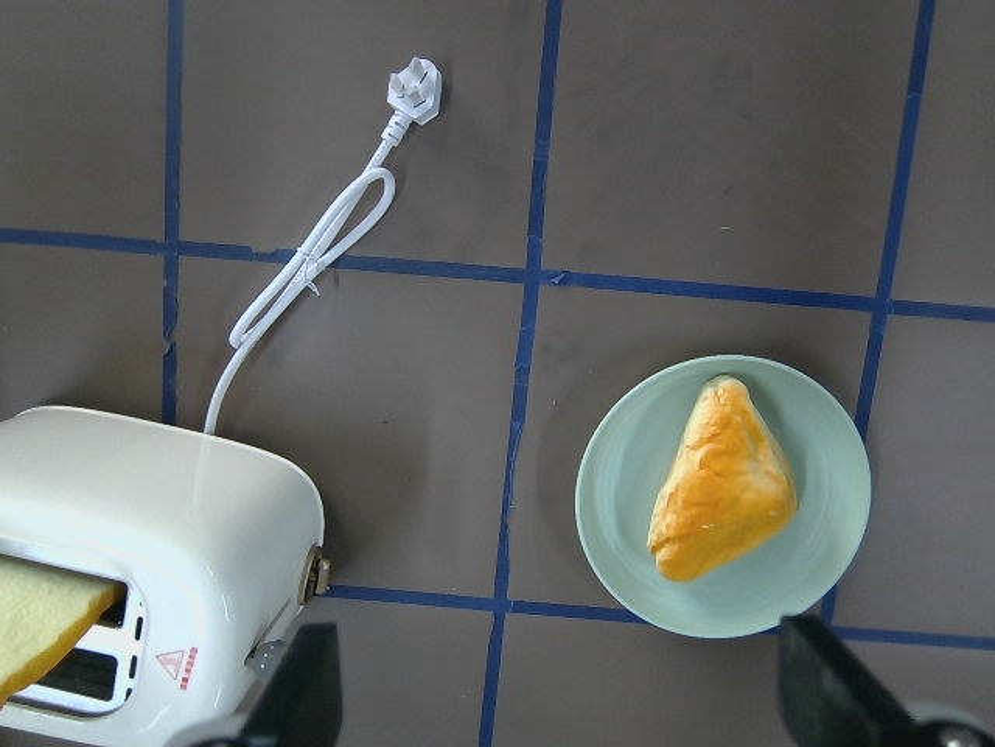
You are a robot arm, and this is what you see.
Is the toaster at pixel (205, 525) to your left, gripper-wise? Yes
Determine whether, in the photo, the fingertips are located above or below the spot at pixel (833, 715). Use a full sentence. The fingertips appear above the spot at pixel (833, 715) in the photo.
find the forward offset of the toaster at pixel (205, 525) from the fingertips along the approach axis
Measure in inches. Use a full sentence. The along-axis distance from the fingertips to the toaster at pixel (205, 525) works out to 8.5 in.
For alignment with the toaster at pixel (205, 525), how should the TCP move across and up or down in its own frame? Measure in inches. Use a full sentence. The alignment correction needed for the toaster at pixel (205, 525) in the gripper's own frame is 6.6 in to the left and 1.8 in down.
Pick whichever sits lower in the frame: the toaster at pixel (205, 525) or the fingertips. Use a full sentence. In the frame, the fingertips appear lower than the toaster at pixel (205, 525).
